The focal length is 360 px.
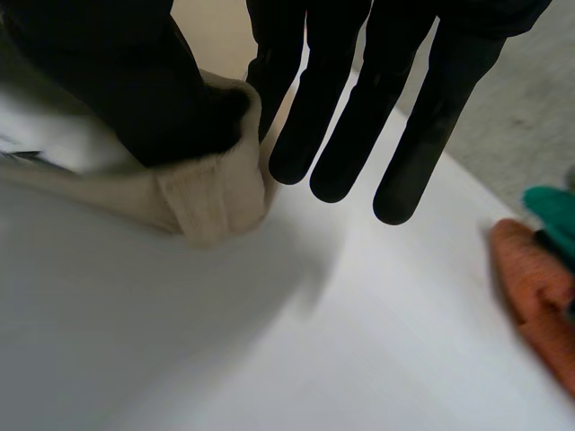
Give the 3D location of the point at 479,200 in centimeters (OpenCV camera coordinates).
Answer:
(28.4, -1.7, 51.3)

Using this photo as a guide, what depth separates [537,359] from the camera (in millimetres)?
251

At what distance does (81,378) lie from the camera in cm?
10.3

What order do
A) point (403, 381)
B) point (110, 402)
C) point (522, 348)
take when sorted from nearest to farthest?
point (110, 402) < point (403, 381) < point (522, 348)

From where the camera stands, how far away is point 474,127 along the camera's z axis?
599 mm

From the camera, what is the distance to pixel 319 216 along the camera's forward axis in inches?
8.16

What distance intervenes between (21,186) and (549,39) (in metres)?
0.672

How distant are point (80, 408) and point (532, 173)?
0.694 metres

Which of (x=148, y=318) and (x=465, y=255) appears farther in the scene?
(x=465, y=255)

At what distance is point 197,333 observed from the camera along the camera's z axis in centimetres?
12.8

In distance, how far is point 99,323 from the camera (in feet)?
0.369

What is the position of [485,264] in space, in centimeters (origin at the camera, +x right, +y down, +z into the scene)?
(18.5, 4.8, 32.4)

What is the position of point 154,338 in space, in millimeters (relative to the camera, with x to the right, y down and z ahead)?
(-44, 43, 119)

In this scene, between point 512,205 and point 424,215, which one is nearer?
point 424,215

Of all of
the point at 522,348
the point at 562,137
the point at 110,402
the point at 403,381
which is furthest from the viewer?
the point at 562,137

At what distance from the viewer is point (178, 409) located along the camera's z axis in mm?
112

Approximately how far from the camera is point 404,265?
0.233m

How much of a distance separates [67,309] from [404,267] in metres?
0.190

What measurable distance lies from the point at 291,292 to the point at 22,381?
99 millimetres

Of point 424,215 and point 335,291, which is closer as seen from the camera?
point 335,291

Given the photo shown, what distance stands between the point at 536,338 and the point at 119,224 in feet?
0.942

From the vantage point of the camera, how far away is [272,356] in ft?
0.454

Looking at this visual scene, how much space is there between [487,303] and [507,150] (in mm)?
431
